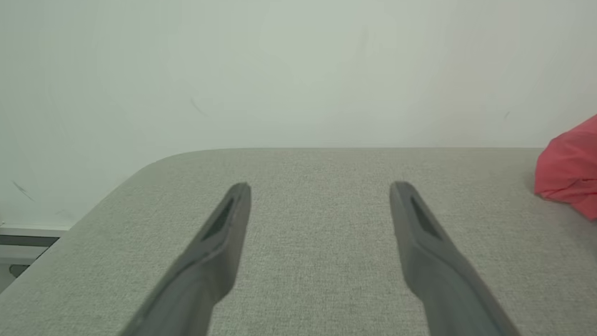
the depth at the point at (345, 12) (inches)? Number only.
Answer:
23.4
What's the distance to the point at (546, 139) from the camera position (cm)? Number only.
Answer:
63.5
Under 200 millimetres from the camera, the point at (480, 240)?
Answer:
no
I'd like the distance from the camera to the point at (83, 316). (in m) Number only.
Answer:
0.269
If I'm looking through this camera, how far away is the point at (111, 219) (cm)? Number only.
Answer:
39.2
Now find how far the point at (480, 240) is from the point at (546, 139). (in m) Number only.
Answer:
0.480
